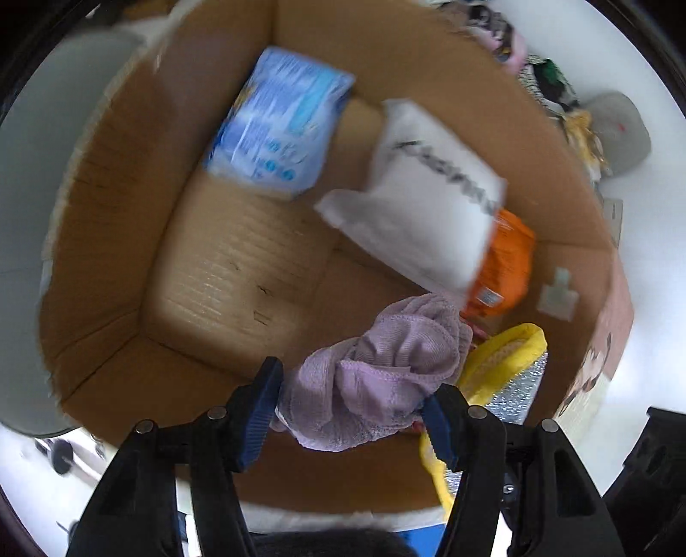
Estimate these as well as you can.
Could you check if pixel (x=303, y=196) is closer to the camera than 30 cm? Write 1 for yes and 0 for no.
1

Do you see a crumpled lilac cloth anywhere? Write 1 for yes and 0 for no.
1

Depth reading at pixel (x=180, y=138)? I need it in cm. Round it. Leave out the unit.
10

